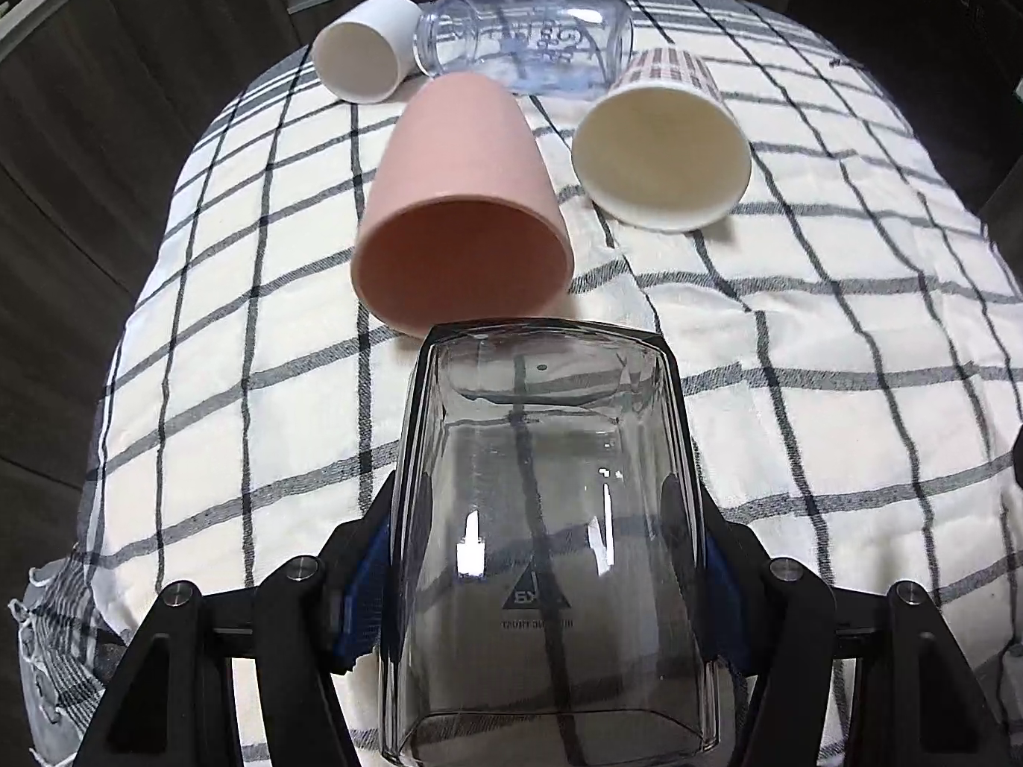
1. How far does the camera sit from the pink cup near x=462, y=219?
14.4 centimetres
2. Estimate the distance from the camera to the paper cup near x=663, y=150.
16.7 centimetres
